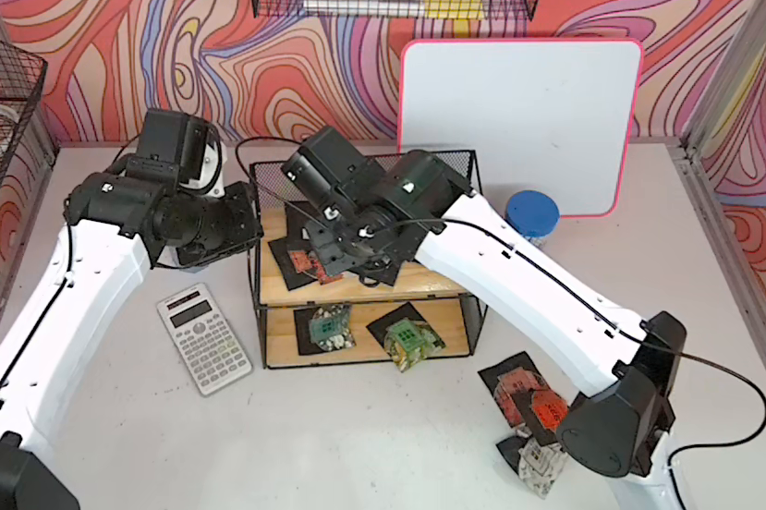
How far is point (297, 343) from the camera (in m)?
0.955
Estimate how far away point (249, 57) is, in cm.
113.0
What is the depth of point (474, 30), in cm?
109.8
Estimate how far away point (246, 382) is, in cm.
93.8
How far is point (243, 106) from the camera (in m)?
1.201
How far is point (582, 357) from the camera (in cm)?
50.8
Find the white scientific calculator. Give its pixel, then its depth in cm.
(200, 333), 97.1 cm
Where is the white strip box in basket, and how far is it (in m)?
(322, 1), 0.836 m
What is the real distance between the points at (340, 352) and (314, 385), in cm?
5.8
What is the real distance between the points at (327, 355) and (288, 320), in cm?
8.1
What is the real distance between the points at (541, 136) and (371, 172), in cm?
48.0
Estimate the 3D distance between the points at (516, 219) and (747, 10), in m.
0.557
